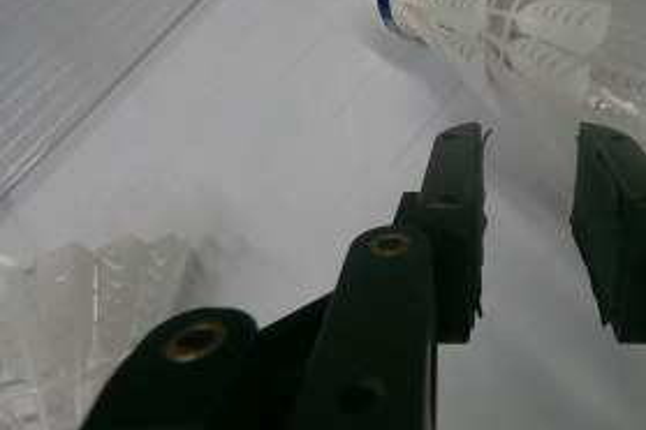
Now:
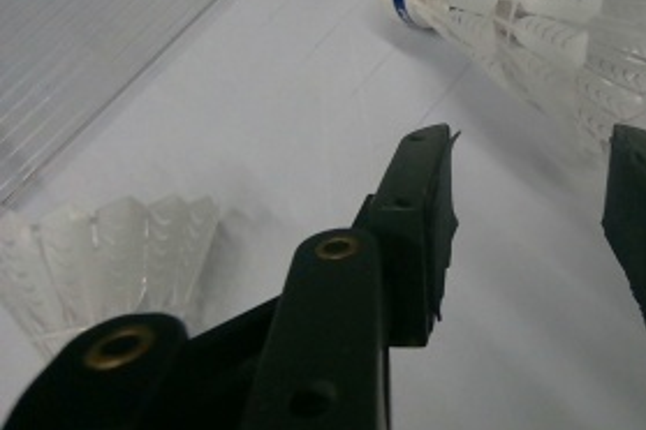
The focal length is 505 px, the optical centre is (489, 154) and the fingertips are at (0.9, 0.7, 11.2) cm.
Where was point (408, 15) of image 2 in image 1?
[396, 24]
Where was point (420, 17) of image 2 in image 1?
[408, 26]
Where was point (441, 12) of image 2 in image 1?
[428, 24]
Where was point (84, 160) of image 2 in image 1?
[57, 181]
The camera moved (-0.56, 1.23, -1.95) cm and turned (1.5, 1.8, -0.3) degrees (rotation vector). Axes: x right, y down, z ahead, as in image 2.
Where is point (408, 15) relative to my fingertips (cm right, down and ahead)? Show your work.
Match in image 1: (396, 24)
Lens distortion: small
With the camera's turn undone = (396, 24) rotated by (-1.5, -1.8, 0.3) degrees = (381, 37)
Parallax in x = 381 - 408 = -27 px
Pixels from centre = 381 - 489 = -108 px
Depth = (focal length × move right - pixels from centre × move ahead) / parallax = (505 × (-0.56) - (-108) × (-1.95)) / (-27) = (-282.8 - 210.6) / (-27) = -493.4 / (-27) = 18.3 cm
Right of the camera = (x - centre x) × depth / focal length = (408 - 489) × 18.3 / 505 = -2.9 cm
Down from the camera = (y - centre y) × depth / focal length = (15 - 154) × 18.3 / 505 = -5.0 cm
Offset = (right, down, depth) - fingertips = (-2.9, -5.0, 18.3) - (0.9, 0.7, 11.2) = (-3.8, -5.7, 7.1) cm
Between the fingers? no
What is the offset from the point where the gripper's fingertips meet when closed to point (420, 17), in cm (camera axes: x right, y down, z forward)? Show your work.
Match in image 1: (408, 26)
Lens distortion: small
With the camera's turn undone = (408, 26) rotated by (-1.5, -1.8, 0.3) degrees = (393, 39)
Parallax in x = 393 - 420 = -27 px
Pixels from centre = 393 - 489 = -96 px
Depth = (focal length × move right - pixels from centre × move ahead) / parallax = (505 × (-0.56) - (-96) × (-1.95)) / (-27) = (-282.8 - 187.2) / (-27) = -470 / (-27) = 17.4 cm
Right of the camera = (x - centre x) × depth / focal length = (420 - 489) × 17.4 / 505 = -2.4 cm
Down from the camera = (y - centre y) × depth / focal length = (17 - 154) × 17.4 / 505 = -4.7 cm
Offset = (right, down, depth) - fingertips = (-2.4, -4.7, 17.4) - (0.9, 0.7, 11.2) = (-3.3, -5.4, 6.2) cm
Between the fingers? no
